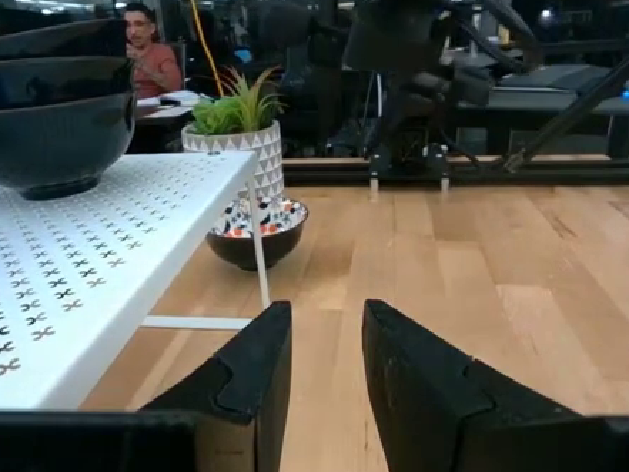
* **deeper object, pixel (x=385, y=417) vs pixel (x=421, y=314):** Pixel (x=421, y=314).
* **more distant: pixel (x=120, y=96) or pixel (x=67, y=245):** Pixel (x=120, y=96).
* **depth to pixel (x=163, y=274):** 0.182 m.
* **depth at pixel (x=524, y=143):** 0.713 m.
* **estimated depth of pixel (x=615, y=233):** 0.545 m.
